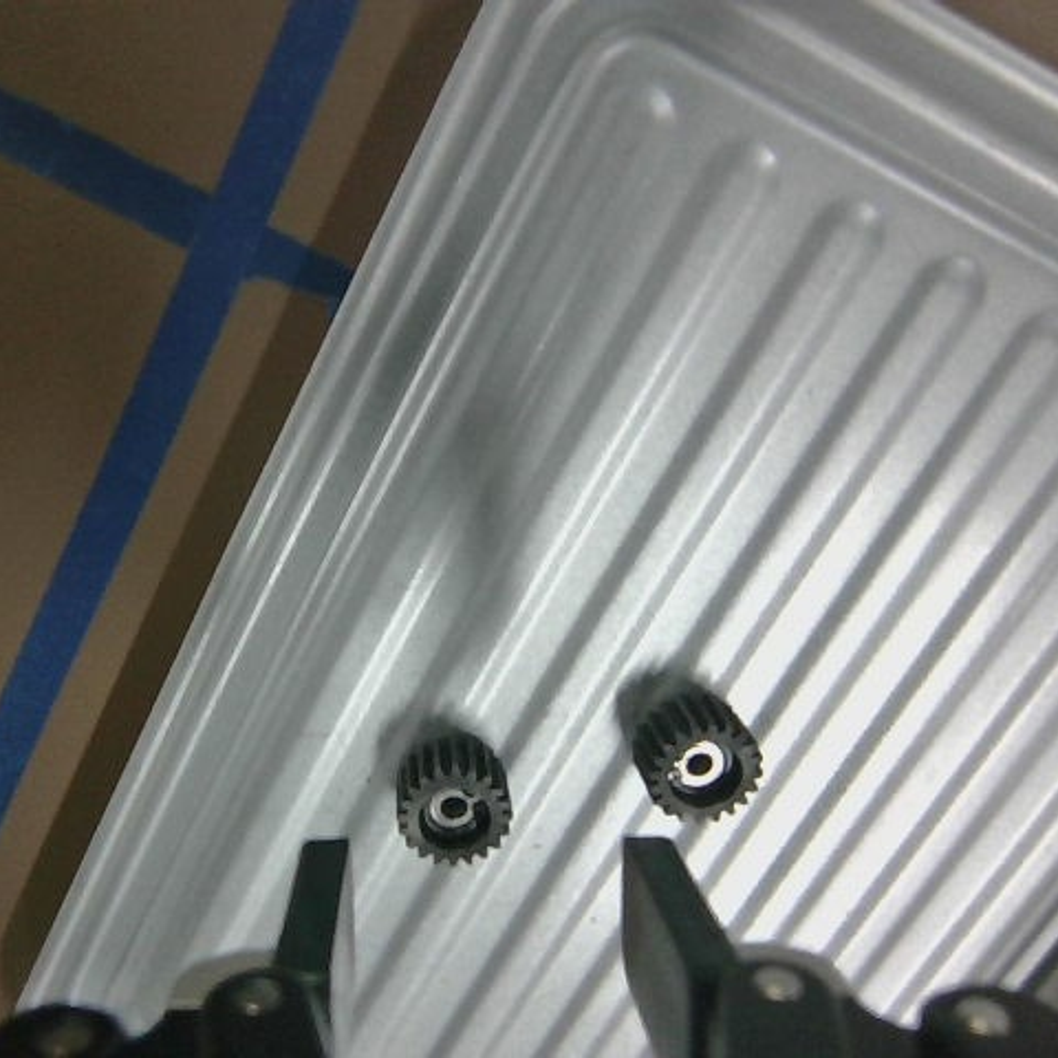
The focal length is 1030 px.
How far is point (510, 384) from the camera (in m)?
0.177
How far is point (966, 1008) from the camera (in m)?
0.105
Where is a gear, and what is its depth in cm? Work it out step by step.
Position in the image: (452, 783)
Opposite edges: (454, 735), (454, 862)
Apparent size = 862 - 735 = 127 px
Physical size ≈ 2.3 cm
Depth = focal length · physical size / apparent size = 1030 · 2.3 / 127 = 18.7 cm
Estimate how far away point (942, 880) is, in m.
0.205
